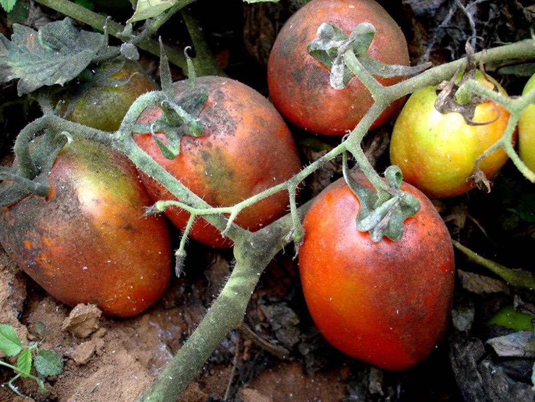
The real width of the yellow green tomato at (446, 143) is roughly 4.4 centimeters.
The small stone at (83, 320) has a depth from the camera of 33.9 centimeters.
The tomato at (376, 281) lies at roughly 30.4 centimeters from the camera.
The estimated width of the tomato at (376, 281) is 5.6 centimeters.
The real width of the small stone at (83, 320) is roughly 1.6 centimeters.
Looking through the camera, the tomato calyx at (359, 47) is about 30.8 centimeters away.
